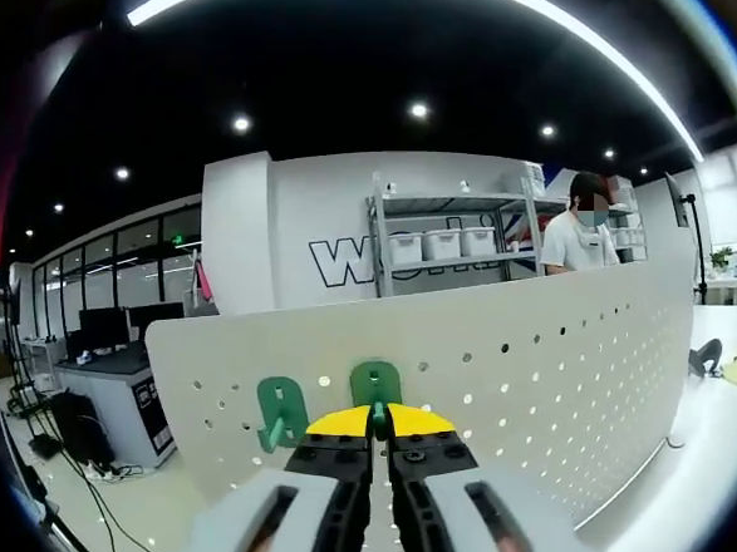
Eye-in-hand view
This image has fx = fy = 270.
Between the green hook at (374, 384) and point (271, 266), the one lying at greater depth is point (271, 266).
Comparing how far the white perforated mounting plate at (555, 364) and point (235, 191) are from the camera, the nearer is the white perforated mounting plate at (555, 364).
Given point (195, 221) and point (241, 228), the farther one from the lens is point (195, 221).
